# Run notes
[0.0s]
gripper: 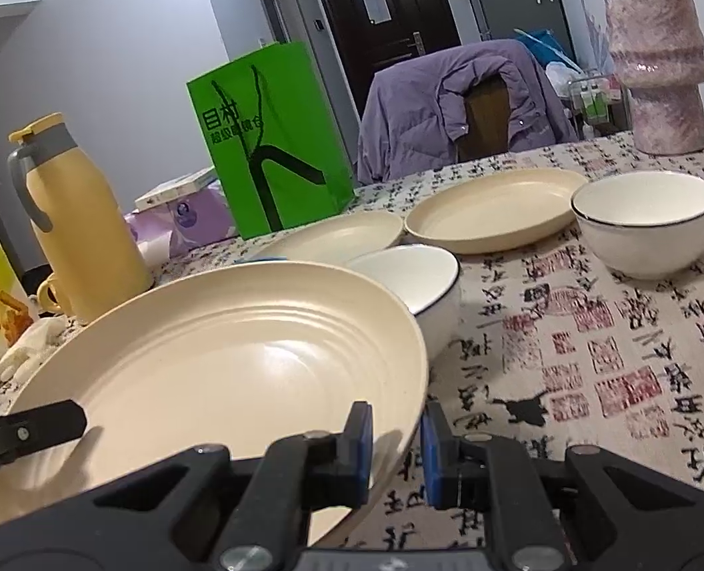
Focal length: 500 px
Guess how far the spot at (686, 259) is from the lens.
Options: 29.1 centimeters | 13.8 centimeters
29.1 centimeters
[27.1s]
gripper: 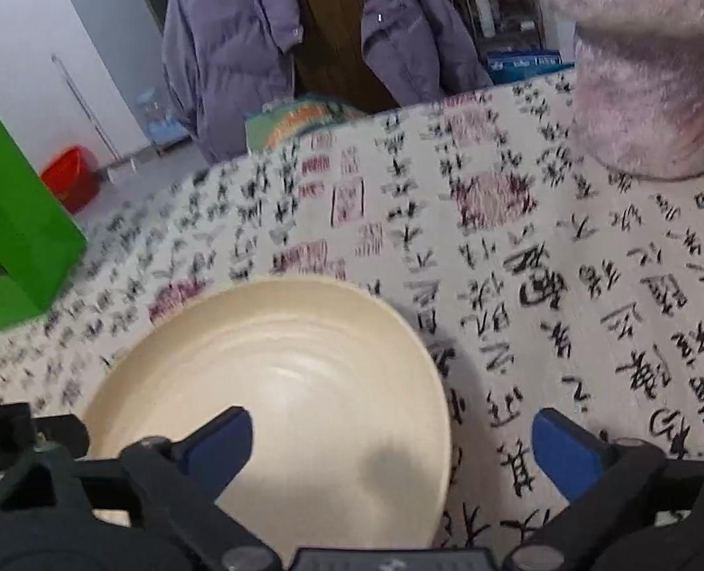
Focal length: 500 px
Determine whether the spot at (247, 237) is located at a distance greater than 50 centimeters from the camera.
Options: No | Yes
No
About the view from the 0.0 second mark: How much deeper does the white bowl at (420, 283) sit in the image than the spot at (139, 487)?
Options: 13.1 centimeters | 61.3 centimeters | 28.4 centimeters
28.4 centimeters
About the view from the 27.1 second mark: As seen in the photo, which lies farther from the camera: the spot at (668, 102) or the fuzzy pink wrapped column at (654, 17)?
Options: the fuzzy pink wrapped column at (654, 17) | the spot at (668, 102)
the spot at (668, 102)
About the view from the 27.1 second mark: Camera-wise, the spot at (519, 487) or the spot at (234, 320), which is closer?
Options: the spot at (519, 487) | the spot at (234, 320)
the spot at (519, 487)
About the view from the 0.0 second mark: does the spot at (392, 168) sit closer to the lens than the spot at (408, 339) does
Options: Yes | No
No
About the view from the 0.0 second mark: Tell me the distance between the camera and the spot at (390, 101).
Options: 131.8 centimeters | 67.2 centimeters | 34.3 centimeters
131.8 centimeters
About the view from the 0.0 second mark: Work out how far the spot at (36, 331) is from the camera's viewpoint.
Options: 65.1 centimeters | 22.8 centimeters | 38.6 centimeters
65.1 centimeters
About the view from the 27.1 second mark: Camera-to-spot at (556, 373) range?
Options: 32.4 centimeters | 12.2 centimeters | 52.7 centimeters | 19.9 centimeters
19.9 centimeters
